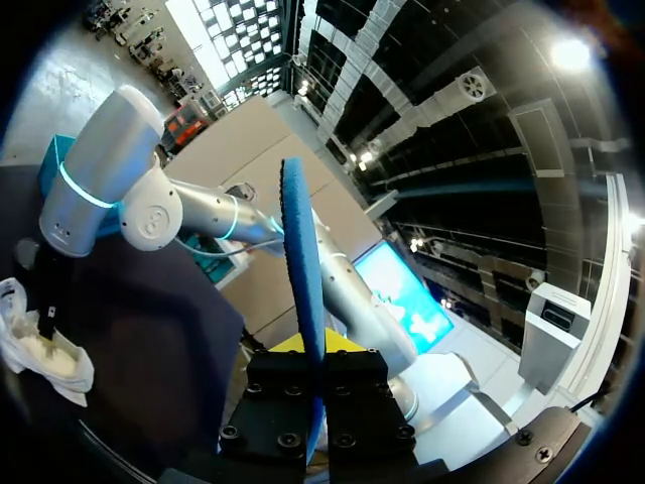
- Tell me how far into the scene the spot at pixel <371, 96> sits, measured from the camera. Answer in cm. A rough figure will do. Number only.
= 480
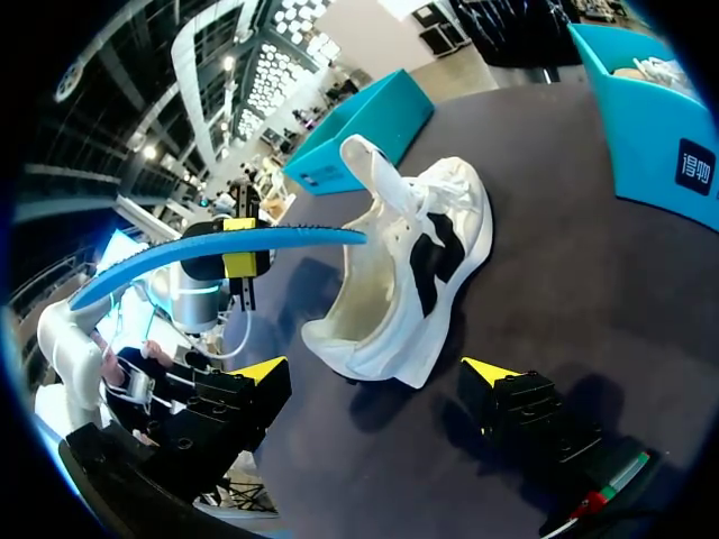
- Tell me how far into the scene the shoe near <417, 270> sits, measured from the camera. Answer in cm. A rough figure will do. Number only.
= 20
